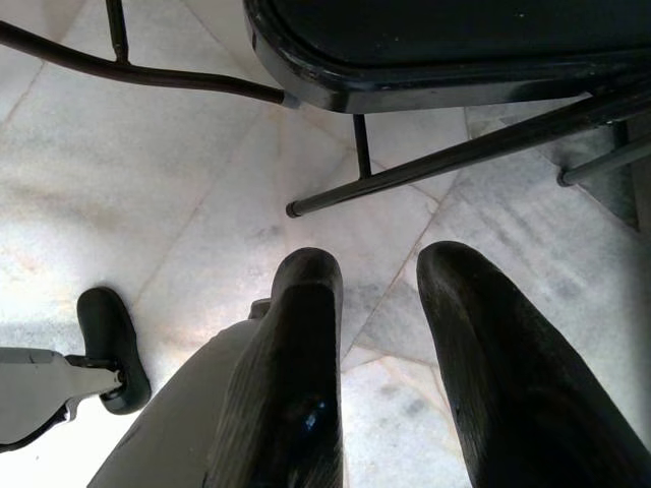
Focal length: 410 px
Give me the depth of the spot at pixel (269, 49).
Approximately 7.9 in.
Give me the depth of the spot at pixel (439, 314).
Approximately 3.5 in.
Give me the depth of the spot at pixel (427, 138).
Approximately 24.5 in.
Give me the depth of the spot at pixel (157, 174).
Approximately 24.7 in.
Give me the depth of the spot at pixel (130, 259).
Approximately 24.4 in.
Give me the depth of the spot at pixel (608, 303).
Approximately 27.0 in.
